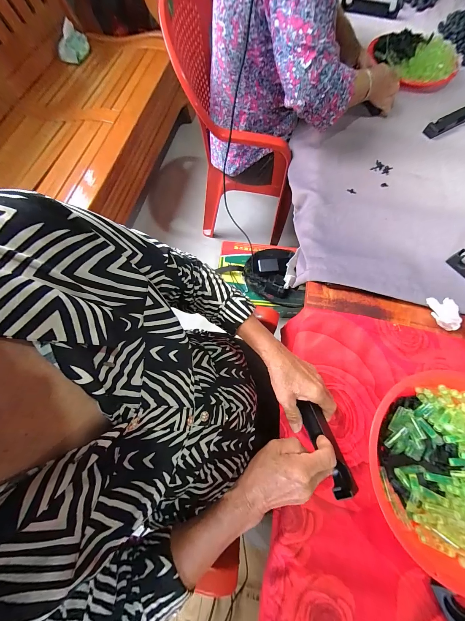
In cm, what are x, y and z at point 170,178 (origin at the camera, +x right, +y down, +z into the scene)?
(-36.3, -76.6, 138.7)

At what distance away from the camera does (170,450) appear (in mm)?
268

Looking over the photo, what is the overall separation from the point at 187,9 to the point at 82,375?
3.315 ft

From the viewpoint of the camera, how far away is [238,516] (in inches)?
11.04

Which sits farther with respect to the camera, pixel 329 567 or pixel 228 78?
pixel 228 78

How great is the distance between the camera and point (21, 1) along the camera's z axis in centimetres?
99.8

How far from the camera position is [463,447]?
1.138 feet

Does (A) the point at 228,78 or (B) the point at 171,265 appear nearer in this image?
(B) the point at 171,265

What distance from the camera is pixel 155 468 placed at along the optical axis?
243 mm

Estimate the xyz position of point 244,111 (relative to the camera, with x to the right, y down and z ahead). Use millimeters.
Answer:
(33, -532, 637)

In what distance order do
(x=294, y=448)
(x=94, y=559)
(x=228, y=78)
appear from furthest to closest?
(x=228, y=78)
(x=294, y=448)
(x=94, y=559)

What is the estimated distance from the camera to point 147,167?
1.294 m

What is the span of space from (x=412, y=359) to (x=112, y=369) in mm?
486

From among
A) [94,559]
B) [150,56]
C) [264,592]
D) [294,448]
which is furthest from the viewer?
[150,56]

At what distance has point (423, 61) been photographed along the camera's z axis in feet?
2.282

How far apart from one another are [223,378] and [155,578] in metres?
0.238

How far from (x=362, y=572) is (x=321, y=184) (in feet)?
2.327

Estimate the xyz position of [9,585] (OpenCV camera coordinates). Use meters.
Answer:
(-0.150, 0.185, 0.161)

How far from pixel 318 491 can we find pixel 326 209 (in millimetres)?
542

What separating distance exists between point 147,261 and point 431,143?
0.812 meters

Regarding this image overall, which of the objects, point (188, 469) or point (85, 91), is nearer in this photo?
point (188, 469)

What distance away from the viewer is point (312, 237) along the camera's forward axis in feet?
1.739

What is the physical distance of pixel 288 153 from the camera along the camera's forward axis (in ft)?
2.264
